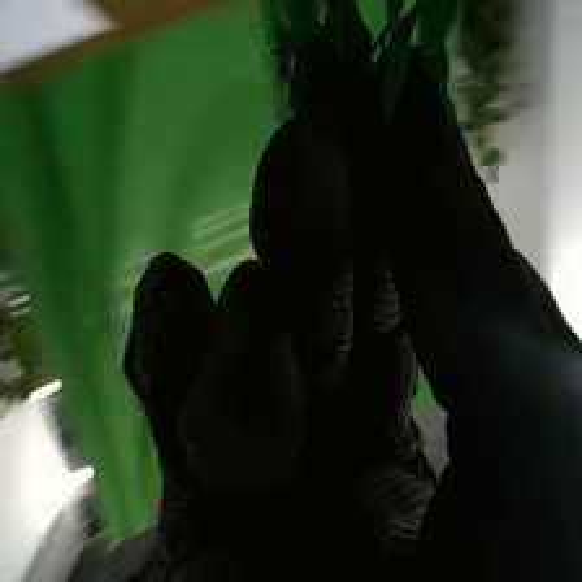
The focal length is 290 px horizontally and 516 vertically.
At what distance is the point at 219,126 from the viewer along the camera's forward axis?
117.1 cm

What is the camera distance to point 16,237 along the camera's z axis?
1.09 metres

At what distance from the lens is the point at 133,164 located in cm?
111.5

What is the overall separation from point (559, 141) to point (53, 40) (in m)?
2.62

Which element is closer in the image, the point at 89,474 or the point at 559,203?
the point at 89,474

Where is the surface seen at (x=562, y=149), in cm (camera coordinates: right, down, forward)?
(178.3, -52.1, 193.3)

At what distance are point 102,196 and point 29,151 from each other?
0.25 m

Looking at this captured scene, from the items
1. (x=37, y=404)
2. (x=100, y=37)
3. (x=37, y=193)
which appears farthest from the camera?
(x=37, y=404)

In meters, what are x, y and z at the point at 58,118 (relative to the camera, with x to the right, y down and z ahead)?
(-0.844, -0.344, 1.043)

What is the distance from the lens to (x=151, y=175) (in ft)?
3.73

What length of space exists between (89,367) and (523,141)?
2.77 m

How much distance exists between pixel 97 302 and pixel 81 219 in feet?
0.63

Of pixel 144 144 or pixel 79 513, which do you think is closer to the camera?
pixel 144 144

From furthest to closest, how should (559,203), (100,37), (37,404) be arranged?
(37,404)
(559,203)
(100,37)

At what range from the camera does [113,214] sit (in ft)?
3.69

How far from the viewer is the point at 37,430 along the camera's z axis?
2829 mm

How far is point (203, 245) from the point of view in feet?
4.00

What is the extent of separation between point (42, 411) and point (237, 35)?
3142 millimetres

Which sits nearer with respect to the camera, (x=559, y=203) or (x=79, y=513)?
(x=559, y=203)

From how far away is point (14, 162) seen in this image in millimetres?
1051

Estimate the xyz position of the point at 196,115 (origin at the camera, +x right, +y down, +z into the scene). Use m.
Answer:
(-0.382, -0.381, 1.144)

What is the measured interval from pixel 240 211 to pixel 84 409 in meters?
0.82

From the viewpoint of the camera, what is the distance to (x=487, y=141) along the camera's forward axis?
7.548 feet
